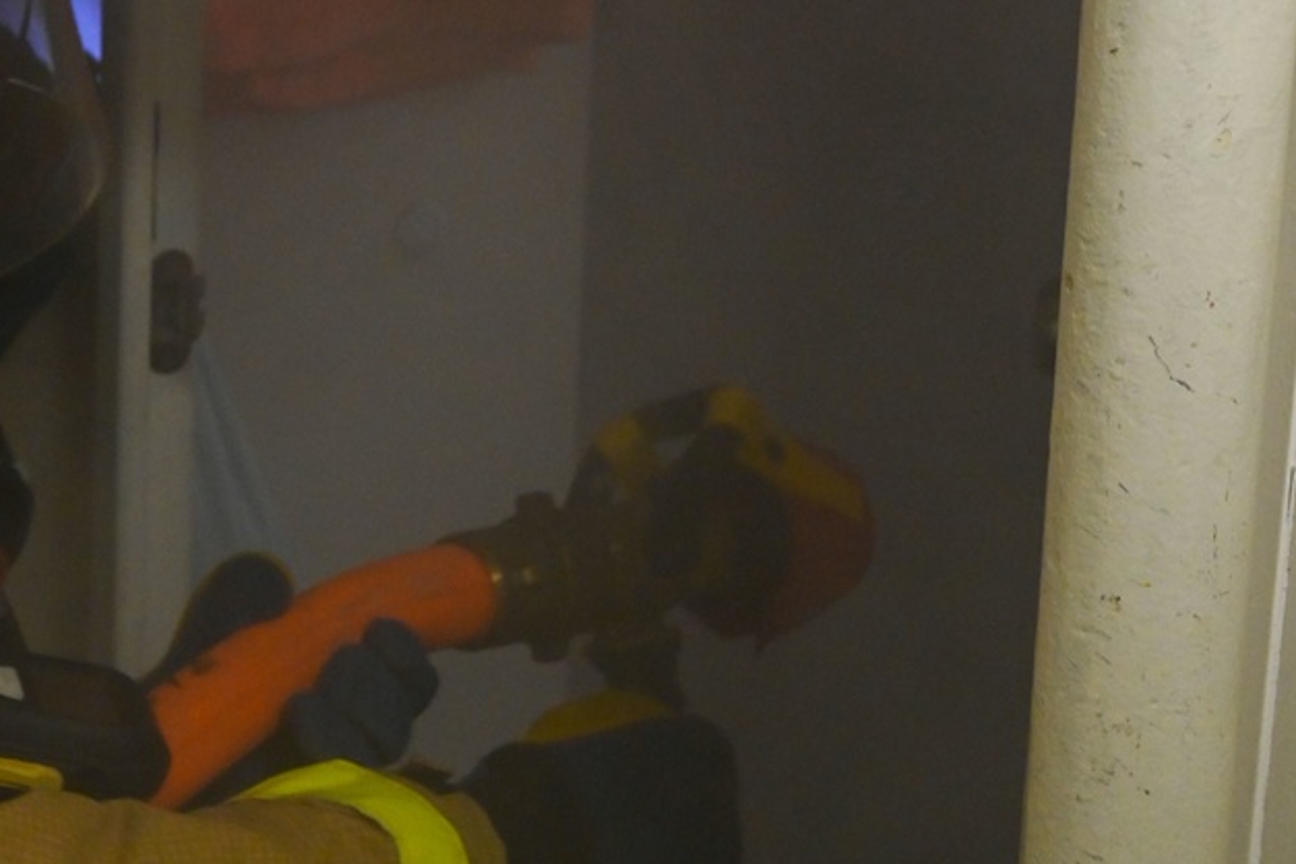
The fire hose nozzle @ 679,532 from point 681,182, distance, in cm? 39.7 centimetres or so.
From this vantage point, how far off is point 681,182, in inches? I'd say 95.8 inches.
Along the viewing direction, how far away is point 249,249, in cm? Approximately 236.0 centimetres.
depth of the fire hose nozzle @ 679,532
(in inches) The camera is 81.9 inches from the fire hose nozzle @ 679,532.
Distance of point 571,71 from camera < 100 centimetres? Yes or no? No.
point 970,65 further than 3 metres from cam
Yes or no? No.
